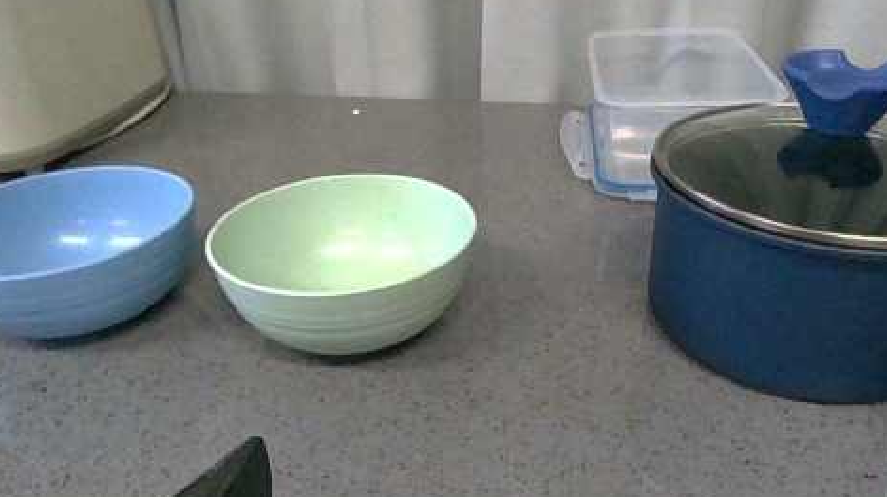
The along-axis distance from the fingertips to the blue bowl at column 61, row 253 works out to 30.8 centimeters.
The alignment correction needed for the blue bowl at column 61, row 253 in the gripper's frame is 26.4 centimeters left and 12.8 centimeters down.
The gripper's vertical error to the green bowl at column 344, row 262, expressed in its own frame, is 13.0 centimeters down.
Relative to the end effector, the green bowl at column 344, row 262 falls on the left.
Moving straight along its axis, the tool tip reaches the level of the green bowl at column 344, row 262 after 30.0 centimeters.
